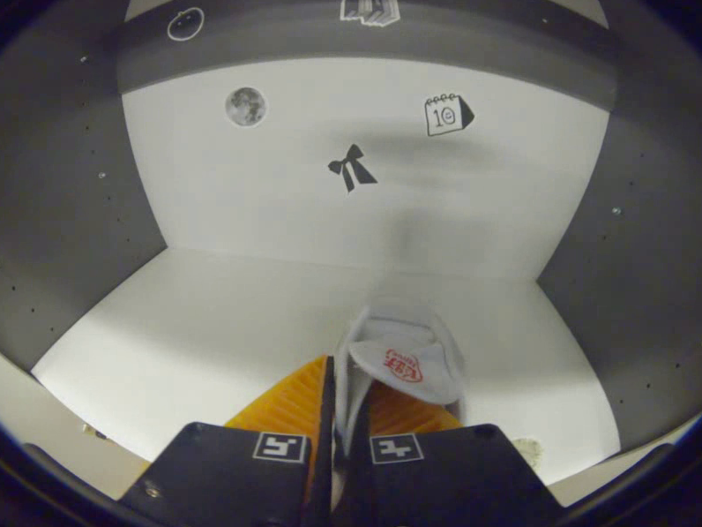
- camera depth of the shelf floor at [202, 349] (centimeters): 20
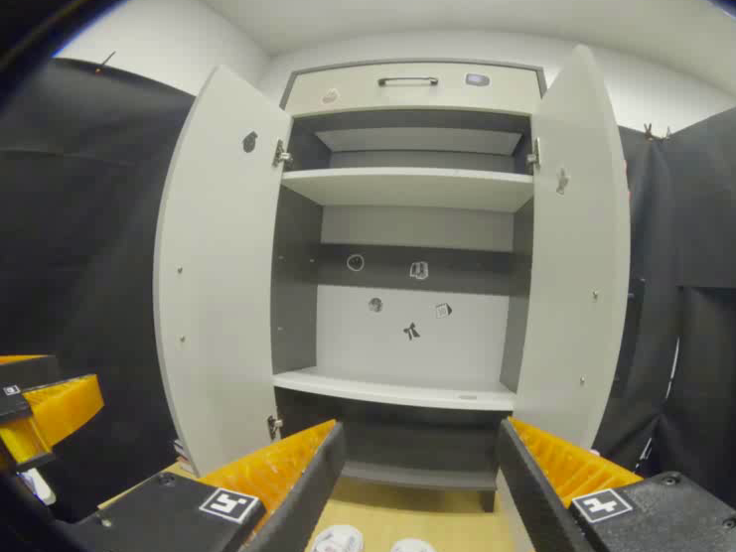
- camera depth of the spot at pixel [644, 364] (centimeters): 80
